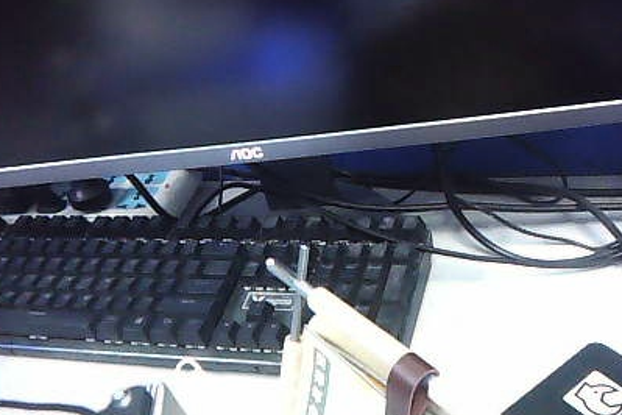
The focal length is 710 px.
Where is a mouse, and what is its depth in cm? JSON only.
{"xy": [89, 195], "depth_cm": 66.7}
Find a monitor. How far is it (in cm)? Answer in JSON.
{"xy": [69, 35], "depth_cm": 45.1}
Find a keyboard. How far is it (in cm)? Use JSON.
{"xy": [131, 289], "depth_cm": 56.5}
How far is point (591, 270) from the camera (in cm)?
56.1
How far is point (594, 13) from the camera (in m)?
0.425
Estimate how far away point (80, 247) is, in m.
0.617
